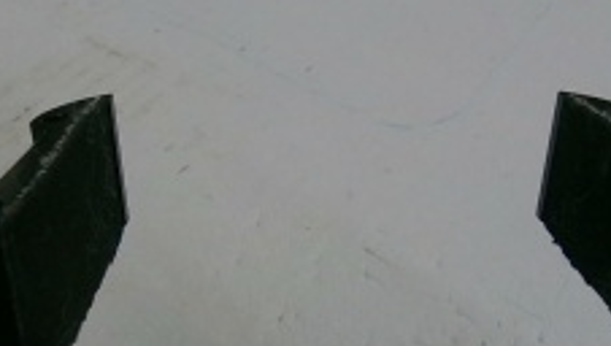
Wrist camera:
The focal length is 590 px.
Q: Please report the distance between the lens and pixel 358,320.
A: about 20.1 cm
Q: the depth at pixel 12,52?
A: about 29.6 cm
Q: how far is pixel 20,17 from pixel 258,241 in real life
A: about 20.6 cm
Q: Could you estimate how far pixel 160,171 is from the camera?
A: about 24.4 cm
